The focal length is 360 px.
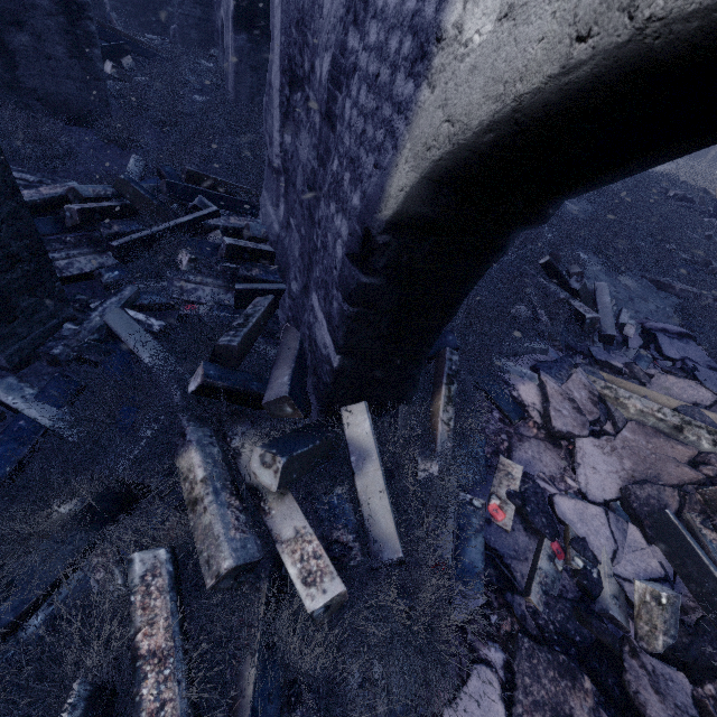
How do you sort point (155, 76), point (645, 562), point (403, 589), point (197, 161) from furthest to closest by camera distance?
point (155, 76) > point (197, 161) > point (645, 562) > point (403, 589)

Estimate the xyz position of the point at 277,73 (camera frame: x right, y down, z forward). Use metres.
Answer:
(-0.74, -2.60, 3.27)

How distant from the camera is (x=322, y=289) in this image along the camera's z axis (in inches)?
101

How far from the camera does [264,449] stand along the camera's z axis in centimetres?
212

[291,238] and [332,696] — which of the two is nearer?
[332,696]

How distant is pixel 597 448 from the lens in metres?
3.68

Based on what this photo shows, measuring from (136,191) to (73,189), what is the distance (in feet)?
1.96

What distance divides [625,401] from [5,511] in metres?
5.52

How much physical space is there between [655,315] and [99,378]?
27.6 ft

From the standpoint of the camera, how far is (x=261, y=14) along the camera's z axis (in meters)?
6.55

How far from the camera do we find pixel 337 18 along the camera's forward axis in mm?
2006

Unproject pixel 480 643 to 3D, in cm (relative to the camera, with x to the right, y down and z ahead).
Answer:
(80, 188, 237)

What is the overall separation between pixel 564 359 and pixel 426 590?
139 inches

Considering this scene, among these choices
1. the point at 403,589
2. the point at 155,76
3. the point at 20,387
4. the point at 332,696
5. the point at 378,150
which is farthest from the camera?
the point at 155,76

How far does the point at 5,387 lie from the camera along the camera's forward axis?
2.57 metres

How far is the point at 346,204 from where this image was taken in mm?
2006

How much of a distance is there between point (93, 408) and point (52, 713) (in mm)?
1757

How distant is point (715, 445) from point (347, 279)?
4241 millimetres

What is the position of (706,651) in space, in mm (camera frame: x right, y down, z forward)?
(2424, 2041, 2498)

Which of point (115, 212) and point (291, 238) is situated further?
point (115, 212)

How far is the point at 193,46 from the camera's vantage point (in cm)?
988

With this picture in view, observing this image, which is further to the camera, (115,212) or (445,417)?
(115,212)

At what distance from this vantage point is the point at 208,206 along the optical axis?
4.46 meters
